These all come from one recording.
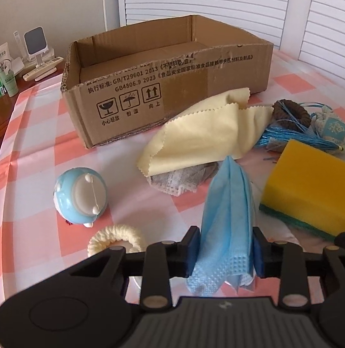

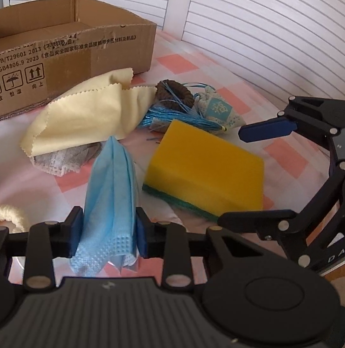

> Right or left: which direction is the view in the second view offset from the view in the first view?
right
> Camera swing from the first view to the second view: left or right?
right
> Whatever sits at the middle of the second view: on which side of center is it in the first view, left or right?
right
